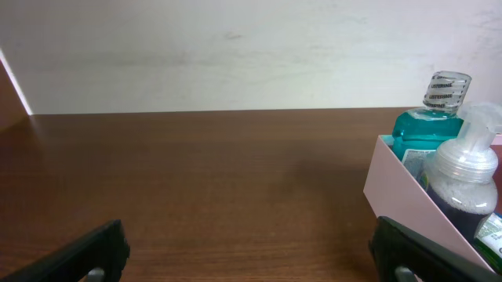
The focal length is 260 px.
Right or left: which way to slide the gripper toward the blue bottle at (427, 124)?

right

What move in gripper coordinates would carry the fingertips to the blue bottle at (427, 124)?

right: 187 millimetres, down: 30 millimetres, forward: 179 millimetres

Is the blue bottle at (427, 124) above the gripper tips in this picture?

yes

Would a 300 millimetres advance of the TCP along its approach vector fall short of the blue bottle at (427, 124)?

no

